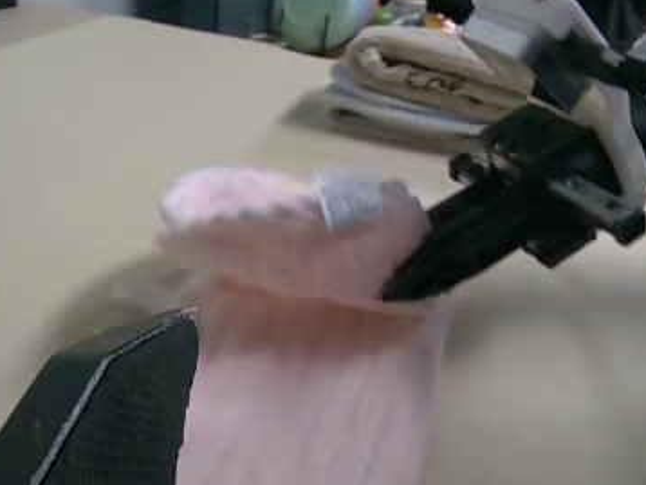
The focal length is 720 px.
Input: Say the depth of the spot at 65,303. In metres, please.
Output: 0.321 m
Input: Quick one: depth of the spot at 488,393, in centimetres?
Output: 29.5 cm
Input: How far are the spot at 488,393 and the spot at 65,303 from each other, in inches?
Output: 7.4 in
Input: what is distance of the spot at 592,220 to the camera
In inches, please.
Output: 11.8 in
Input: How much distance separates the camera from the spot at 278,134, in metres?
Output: 0.571 m
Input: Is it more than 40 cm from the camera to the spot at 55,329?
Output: No
